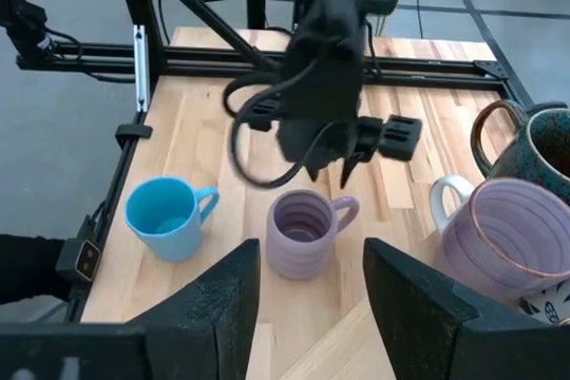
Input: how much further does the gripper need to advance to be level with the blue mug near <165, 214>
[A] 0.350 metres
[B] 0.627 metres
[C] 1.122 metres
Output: A
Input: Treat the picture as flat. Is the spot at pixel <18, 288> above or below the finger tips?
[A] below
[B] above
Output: A
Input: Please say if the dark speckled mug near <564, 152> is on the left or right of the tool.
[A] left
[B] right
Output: B
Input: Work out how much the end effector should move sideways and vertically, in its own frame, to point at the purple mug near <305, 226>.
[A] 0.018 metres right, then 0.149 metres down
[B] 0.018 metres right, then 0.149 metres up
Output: A
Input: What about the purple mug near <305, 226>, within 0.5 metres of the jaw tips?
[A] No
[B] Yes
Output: B
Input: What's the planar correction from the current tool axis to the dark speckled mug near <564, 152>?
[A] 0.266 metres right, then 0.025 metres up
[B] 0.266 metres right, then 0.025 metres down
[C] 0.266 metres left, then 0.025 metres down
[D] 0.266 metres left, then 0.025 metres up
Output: B
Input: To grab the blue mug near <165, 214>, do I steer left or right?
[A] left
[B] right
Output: A
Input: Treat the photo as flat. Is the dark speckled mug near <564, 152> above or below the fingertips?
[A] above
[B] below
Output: A
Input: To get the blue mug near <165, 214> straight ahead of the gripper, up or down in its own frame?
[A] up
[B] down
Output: B
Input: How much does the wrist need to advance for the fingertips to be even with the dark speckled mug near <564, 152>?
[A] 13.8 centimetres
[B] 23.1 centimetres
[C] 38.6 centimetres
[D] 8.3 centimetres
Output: B
